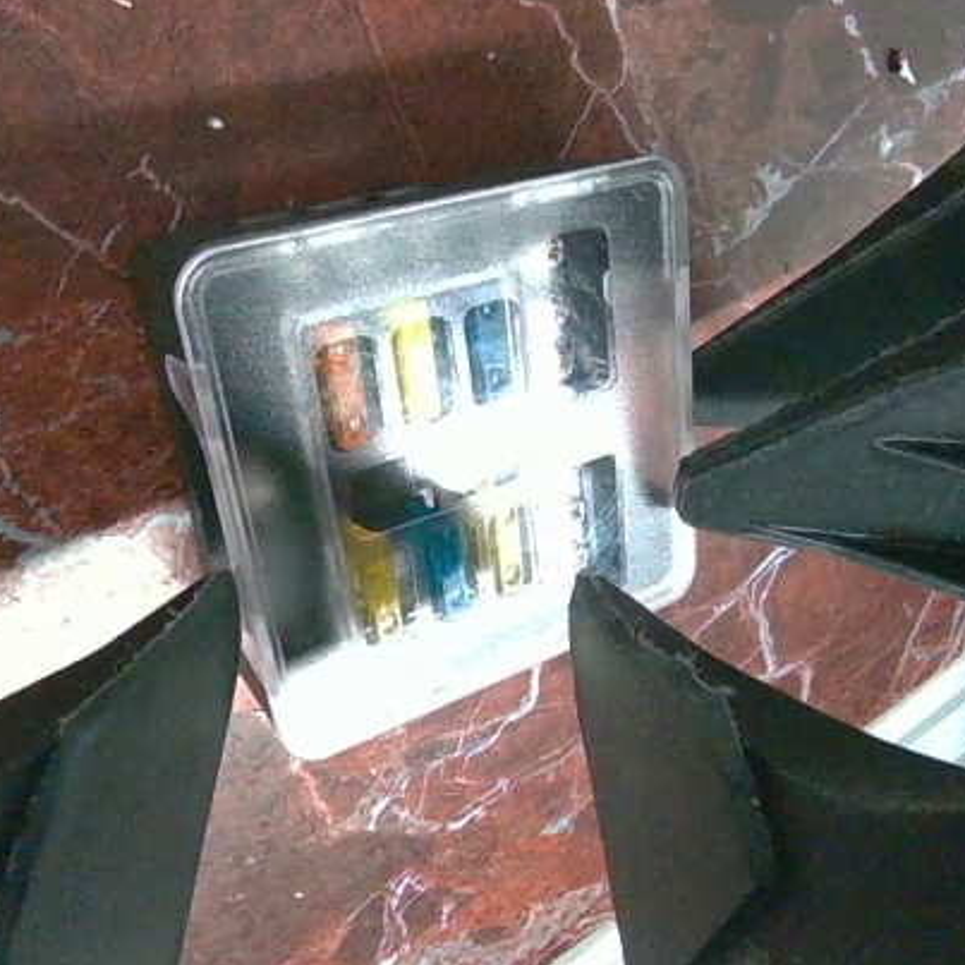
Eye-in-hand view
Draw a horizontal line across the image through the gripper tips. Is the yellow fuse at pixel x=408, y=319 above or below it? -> Above.
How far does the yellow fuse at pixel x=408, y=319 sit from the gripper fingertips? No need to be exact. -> 4 cm.
